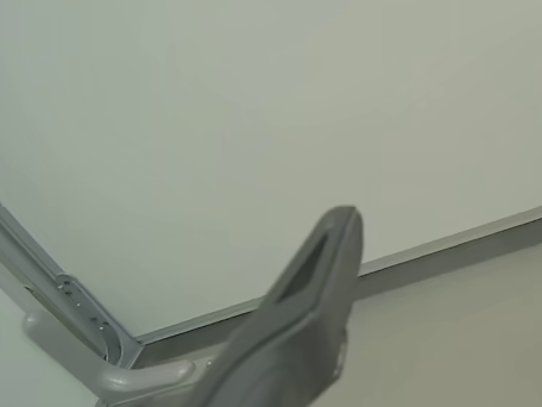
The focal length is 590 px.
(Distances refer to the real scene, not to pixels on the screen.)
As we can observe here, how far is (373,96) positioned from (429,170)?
0.430 ft

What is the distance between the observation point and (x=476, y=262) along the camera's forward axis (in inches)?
34.16

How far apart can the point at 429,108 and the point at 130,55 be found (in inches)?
15.10

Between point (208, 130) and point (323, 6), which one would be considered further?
point (208, 130)

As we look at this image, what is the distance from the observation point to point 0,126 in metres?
0.923

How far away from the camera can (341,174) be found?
82.4cm

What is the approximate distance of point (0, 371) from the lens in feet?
2.901

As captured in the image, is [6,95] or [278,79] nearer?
[278,79]

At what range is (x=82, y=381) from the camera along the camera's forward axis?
0.968m

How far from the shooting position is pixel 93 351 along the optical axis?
99.2cm

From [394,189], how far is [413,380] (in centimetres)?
25.9

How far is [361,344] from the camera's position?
2.874ft

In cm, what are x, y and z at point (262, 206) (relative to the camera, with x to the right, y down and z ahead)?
(-1.0, 0.5, 88.8)

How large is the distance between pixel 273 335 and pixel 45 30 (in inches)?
32.30

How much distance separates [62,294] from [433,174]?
620mm

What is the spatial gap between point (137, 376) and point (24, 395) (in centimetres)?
14.0

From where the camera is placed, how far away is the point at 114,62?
2.700ft

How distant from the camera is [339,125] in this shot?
78.6 cm

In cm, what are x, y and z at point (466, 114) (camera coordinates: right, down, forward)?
(24.8, -11.5, 72.5)

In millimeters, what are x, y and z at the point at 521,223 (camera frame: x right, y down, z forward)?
(353, 32, 789)
